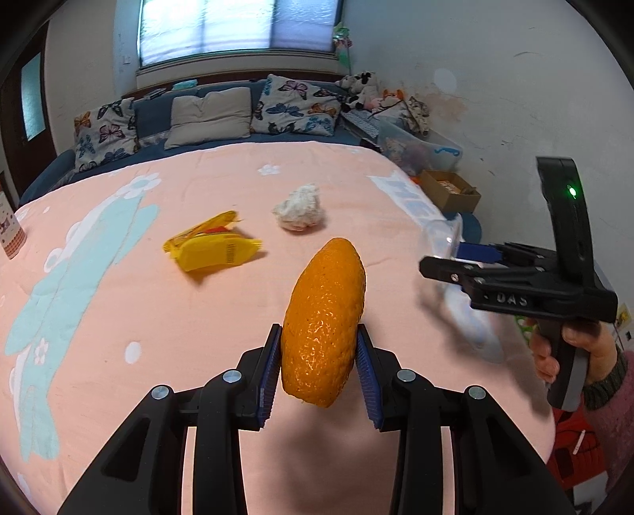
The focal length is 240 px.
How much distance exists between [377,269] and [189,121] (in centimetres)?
169.5

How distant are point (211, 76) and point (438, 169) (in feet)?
6.05

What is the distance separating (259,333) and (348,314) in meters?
0.12

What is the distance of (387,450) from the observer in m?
0.14

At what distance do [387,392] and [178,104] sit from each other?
1902mm

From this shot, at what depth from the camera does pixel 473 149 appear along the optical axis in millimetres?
915

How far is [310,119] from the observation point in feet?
4.71

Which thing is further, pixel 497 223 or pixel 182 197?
pixel 497 223

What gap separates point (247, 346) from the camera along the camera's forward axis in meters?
0.19

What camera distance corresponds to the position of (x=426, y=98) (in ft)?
3.53

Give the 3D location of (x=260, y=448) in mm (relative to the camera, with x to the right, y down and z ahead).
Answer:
(-40, 129, 139)

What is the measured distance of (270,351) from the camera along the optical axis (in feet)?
0.31

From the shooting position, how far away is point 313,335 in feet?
0.33

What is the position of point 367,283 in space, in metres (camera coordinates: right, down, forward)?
(0.055, 0.014, 0.254)

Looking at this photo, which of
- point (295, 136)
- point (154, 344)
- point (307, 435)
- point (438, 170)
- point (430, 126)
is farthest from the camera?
point (295, 136)

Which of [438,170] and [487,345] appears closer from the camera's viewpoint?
[487,345]

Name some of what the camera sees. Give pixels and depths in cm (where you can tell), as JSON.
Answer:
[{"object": "pink blanket", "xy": [118, 317], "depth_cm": 18.9}, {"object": "yellow wrapper", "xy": [214, 246], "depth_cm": 22.1}, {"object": "crumpled white tissue", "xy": [299, 208], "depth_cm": 26.6}, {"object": "cardboard box", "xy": [447, 188]}]

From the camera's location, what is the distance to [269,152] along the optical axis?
45.5 cm
